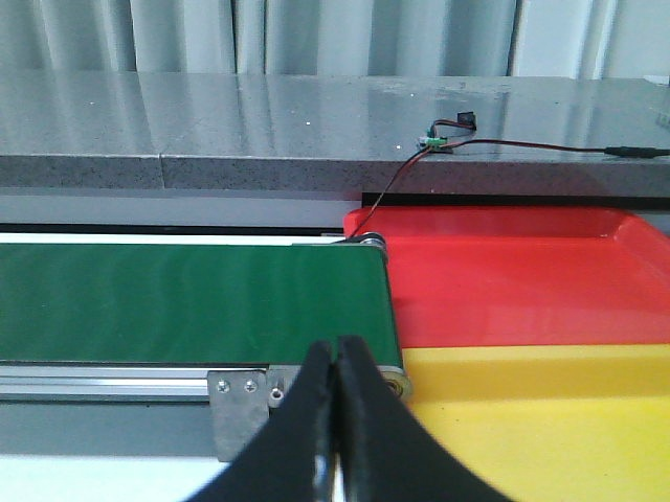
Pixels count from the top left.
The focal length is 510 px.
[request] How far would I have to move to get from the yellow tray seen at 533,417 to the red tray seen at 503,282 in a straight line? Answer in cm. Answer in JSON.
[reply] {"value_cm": 18.0}
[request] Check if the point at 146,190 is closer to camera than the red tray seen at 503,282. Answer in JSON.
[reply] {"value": false}
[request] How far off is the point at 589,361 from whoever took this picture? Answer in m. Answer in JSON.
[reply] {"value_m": 0.356}
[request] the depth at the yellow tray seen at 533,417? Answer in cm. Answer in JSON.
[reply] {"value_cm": 34.6}
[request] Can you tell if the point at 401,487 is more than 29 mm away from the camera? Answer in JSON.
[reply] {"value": true}
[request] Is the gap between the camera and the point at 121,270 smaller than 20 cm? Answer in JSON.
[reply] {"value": false}
